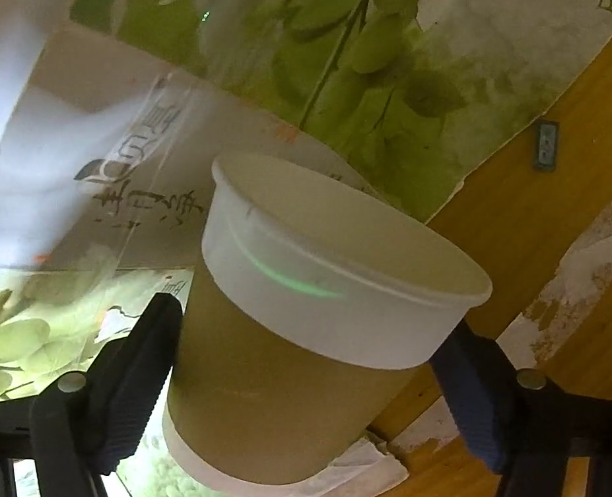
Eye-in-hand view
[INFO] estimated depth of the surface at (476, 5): 10 cm.
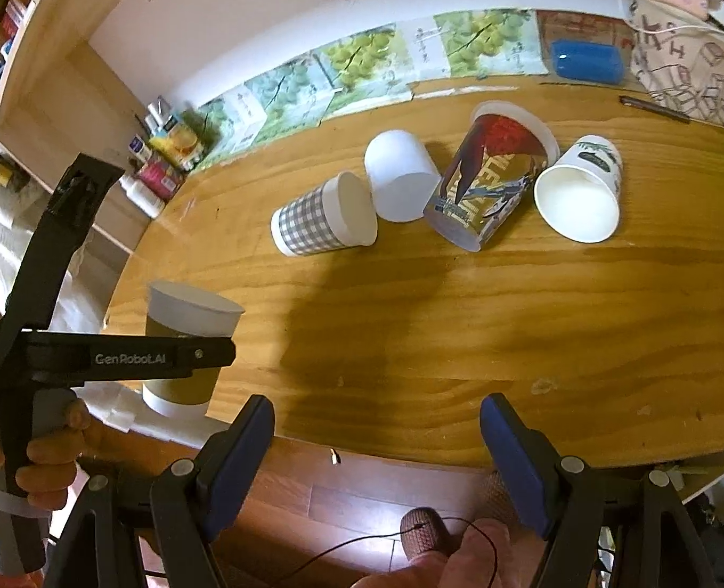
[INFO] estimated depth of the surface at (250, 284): 36 cm.
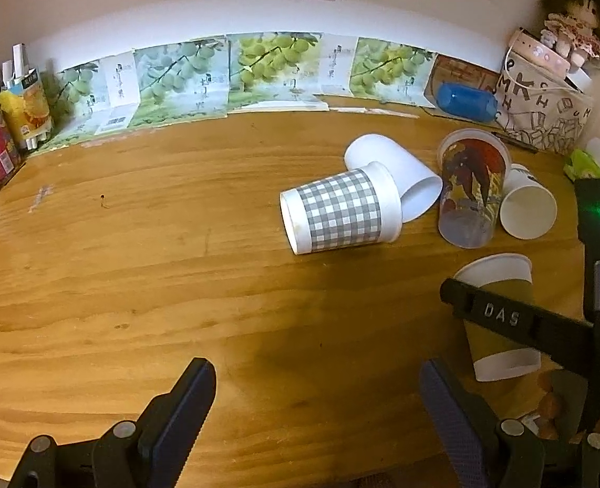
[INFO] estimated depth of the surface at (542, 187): 28 cm.
